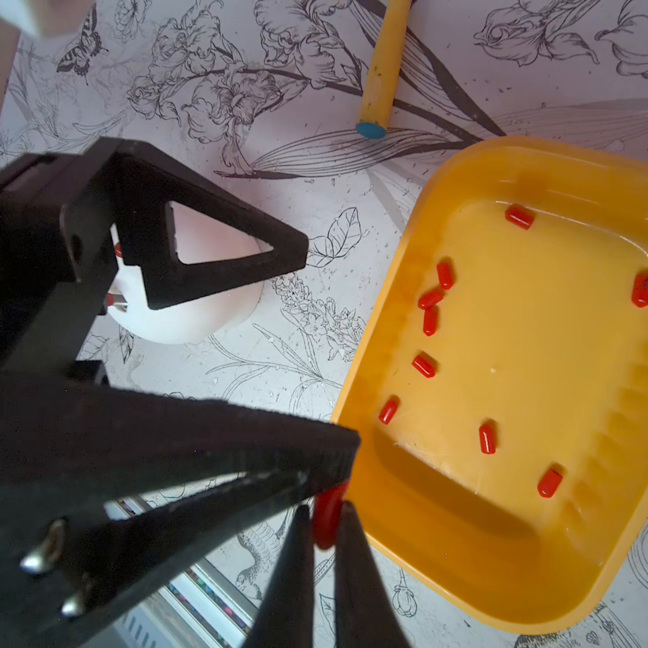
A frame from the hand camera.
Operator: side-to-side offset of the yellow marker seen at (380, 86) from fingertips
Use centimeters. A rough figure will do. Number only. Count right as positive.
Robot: 4
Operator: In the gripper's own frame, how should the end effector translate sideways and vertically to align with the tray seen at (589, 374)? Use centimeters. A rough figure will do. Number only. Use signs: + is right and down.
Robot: 18, 5
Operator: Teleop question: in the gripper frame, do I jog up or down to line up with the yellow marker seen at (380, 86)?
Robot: up
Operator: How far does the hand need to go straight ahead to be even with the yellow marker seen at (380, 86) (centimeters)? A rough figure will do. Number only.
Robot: 26
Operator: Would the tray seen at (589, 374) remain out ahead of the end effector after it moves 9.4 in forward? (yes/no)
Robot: No
